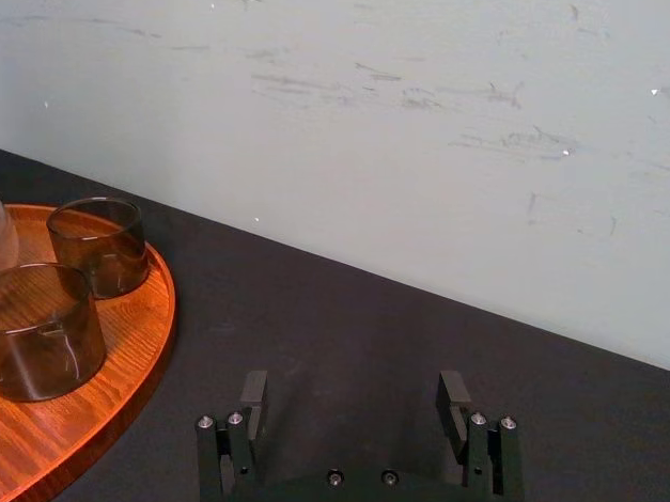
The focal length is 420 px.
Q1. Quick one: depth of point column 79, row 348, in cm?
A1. Approximately 25.7cm

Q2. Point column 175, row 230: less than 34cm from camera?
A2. No

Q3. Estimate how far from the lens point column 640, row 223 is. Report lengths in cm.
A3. Approximately 33.0cm

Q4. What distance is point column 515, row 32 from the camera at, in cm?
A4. Approximately 30.4cm

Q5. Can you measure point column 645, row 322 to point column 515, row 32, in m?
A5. Approximately 0.269m

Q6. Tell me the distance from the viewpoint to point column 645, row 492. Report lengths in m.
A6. Approximately 0.261m

